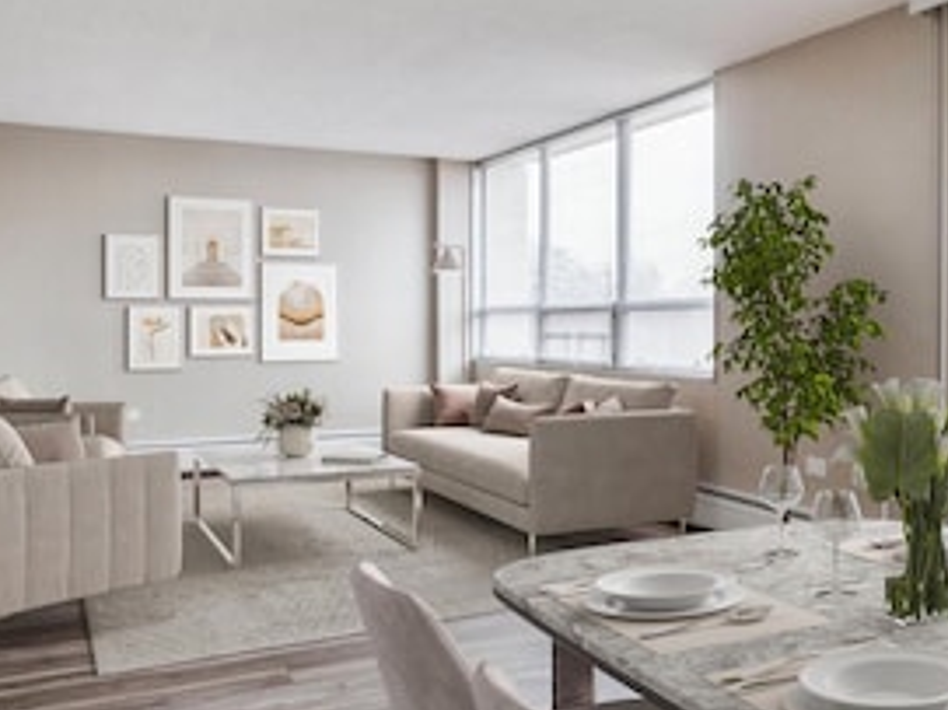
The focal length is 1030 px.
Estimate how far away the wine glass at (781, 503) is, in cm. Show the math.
Edge pixels: (796, 465), (772, 553)
Real span ≈ 18.3 cm
Apparent span = √((796 - 772)² + (553 - 465)²) = 91 px
Distance = focal length · real span / apparent span = 1030 · 18.3 / 91 = 207.1 cm
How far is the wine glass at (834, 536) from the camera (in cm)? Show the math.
Edge pixels: (818, 490), (842, 586)
Real span ≈ 18.8 cm
Apparent span = √((842 - 818)² + (586 - 490)²) = 99 px
Distance = focal length · real span / apparent span = 1030 · 18.8 / 99 = 195.6 cm
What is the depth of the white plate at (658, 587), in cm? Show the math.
Edge pixels: (594, 588), (722, 588)
Real span ≈ 22.5 cm
Apparent span = 722 - 594 = 128 px
Distance = focal length · real span / apparent span = 1030 · 22.5 / 128 = 181.1 cm
